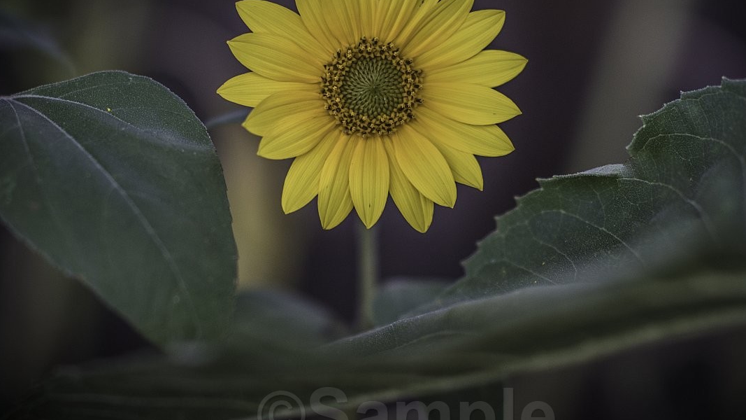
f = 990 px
Q: The flower center disc is how far from the camera? In cm, please.
A: Roughly 29.5 centimeters from the viewpoint.
Q: How wide is the flower center disc, for grasping purposes? In cm, please.
A: I'd estimate 2.9 centimeters.
Q: How much length does the yellow petal @ (256, 88) have? In cm, please.
A: 2.8 centimeters end to end.
Q: Is the yellow flower or the large green leaf @ (512, 294) the nearer one?
A: The large green leaf is closest.
Q: please estimate depth for the yellow petal @ (256, 88)
In cm, please.
A: That's 27.9 centimeters.
